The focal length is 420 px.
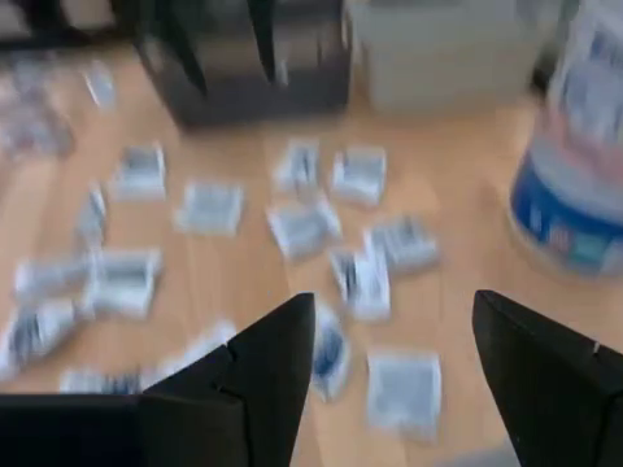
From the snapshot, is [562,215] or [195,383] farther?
[562,215]

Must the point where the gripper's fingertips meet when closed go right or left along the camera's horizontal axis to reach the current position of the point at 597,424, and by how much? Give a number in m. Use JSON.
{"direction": "right", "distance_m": 0.020}

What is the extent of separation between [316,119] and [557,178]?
0.251 meters

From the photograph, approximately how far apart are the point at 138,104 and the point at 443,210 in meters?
0.357

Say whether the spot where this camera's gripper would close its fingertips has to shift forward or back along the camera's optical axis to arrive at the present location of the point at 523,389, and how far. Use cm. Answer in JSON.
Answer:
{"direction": "back", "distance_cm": 3.1}

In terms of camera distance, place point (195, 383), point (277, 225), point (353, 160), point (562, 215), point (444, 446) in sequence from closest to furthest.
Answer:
point (195, 383), point (444, 446), point (562, 215), point (277, 225), point (353, 160)

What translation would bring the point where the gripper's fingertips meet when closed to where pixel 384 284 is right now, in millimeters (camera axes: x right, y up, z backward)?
(32, -18, -192)

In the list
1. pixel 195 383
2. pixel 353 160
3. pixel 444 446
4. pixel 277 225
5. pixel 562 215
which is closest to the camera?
pixel 195 383

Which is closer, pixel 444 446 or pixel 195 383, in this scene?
pixel 195 383

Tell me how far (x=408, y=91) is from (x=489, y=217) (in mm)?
159

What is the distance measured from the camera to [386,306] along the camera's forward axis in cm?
28.8

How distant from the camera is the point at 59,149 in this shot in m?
0.442

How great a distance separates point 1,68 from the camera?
563 millimetres

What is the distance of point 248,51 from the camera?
0.484m

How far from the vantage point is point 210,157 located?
0.416 m

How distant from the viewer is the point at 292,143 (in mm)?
419

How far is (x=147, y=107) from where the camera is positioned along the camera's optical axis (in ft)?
1.584

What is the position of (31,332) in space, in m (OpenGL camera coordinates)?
(-0.188, -0.067, -0.302)

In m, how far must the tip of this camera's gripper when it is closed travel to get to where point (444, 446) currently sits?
0.166

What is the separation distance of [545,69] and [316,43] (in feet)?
0.841

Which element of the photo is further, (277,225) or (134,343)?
(277,225)

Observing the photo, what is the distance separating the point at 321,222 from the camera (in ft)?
1.132

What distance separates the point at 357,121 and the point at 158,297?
10.09 inches

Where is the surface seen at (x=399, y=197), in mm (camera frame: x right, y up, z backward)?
(76, 31, -359)

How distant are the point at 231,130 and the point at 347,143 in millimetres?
118

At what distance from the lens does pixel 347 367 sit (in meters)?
0.264

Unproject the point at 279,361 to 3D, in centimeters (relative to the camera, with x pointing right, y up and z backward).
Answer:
(-0.5, -2.2, -7.4)
